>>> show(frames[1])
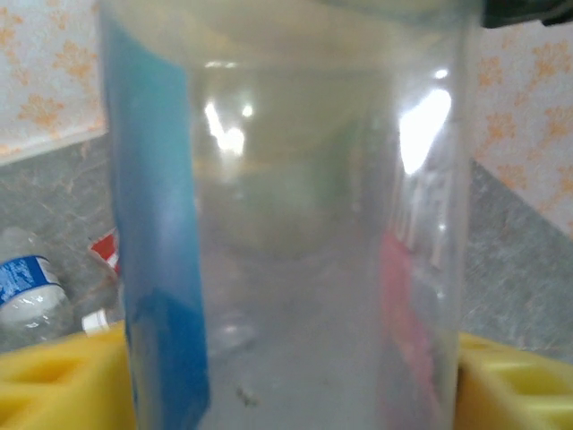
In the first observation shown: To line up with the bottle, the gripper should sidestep left.
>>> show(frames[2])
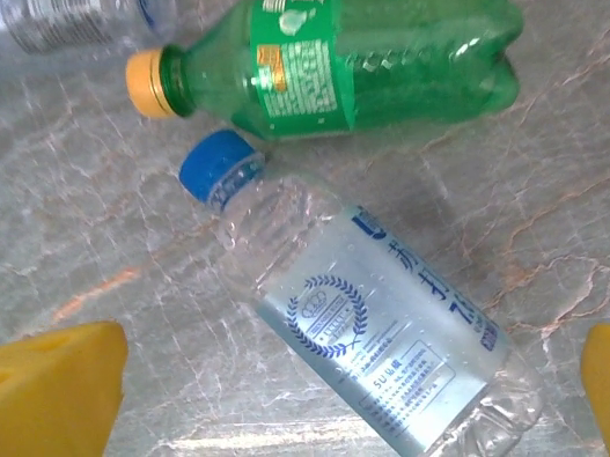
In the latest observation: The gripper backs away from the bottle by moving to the left.
